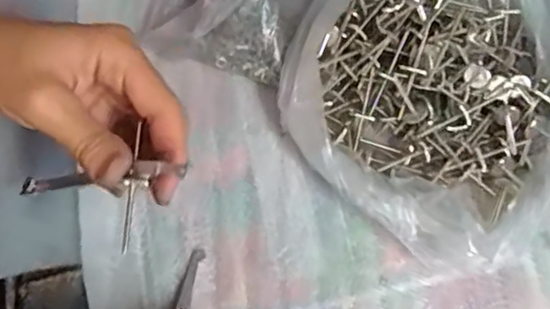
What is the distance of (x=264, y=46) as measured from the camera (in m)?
0.357

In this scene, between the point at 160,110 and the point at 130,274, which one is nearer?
the point at 160,110

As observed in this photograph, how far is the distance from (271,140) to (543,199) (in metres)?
0.161

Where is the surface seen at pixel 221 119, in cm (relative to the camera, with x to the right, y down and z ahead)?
(-3.4, -2.3, 36.3)

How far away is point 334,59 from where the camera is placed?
34.9 cm

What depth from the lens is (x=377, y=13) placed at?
0.358 m

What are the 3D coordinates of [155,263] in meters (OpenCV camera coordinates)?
(-0.069, 0.063, 0.335)

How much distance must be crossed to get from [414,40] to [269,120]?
10.3 cm

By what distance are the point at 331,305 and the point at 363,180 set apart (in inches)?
2.88

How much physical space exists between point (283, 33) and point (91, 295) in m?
0.194

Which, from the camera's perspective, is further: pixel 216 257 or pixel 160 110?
pixel 216 257

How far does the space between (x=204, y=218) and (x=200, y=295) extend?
0.044 m

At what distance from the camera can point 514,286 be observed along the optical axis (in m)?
0.335

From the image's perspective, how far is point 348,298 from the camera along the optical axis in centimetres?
33.2

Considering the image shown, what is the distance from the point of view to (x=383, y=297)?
1.097 feet

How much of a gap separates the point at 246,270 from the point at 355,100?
0.404 ft

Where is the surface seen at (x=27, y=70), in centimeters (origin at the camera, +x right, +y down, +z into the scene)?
(-10.9, -3.7, 25.0)

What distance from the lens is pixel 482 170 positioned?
33.6cm

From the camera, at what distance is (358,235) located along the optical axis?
1.128 ft

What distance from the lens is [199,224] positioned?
1.128 ft
